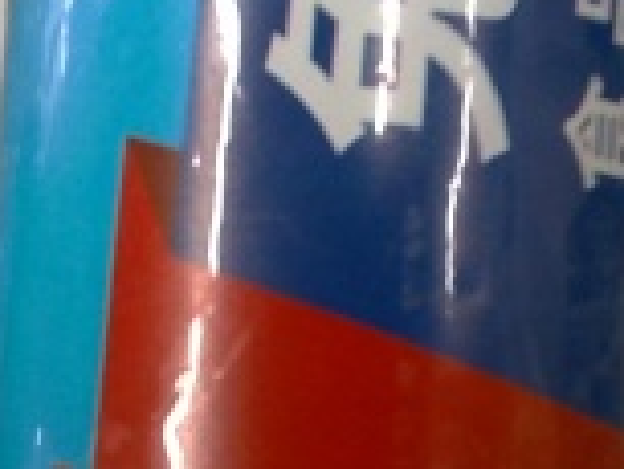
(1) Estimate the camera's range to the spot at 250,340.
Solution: 5.8 cm from the camera.
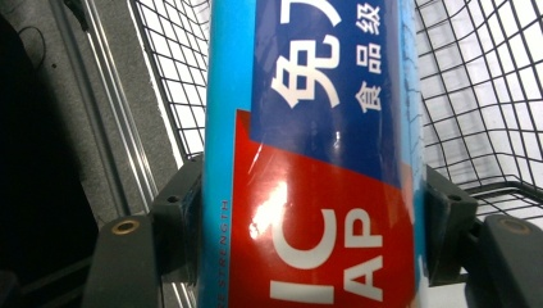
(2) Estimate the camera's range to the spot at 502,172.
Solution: 15.3 cm from the camera.
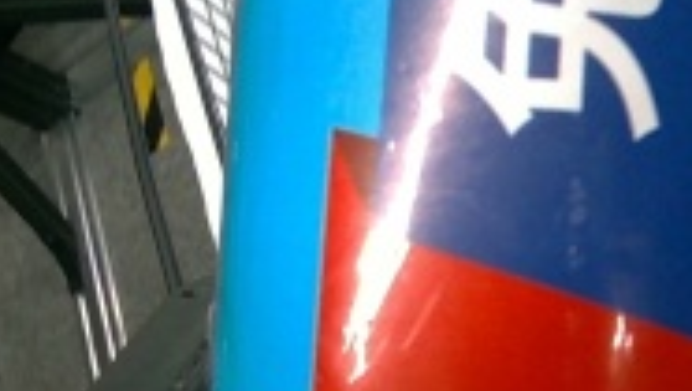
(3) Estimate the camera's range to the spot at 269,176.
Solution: 6.6 cm from the camera.
